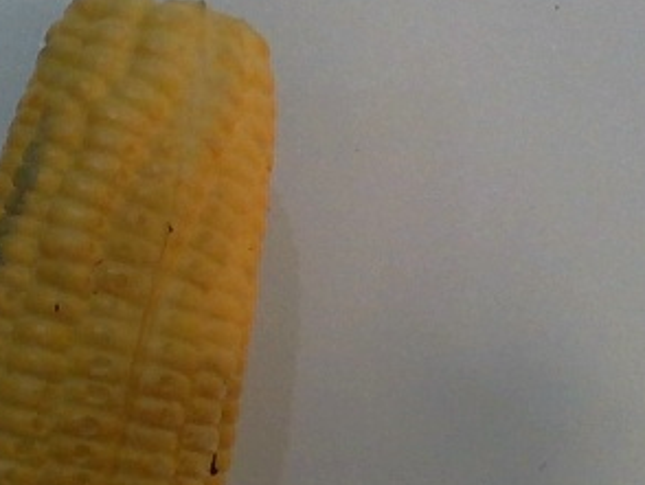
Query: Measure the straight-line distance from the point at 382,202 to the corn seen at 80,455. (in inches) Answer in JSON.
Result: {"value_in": 3.4}
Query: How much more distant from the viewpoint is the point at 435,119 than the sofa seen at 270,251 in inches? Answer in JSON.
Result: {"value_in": null}
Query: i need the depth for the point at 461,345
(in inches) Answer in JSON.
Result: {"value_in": 6.9}
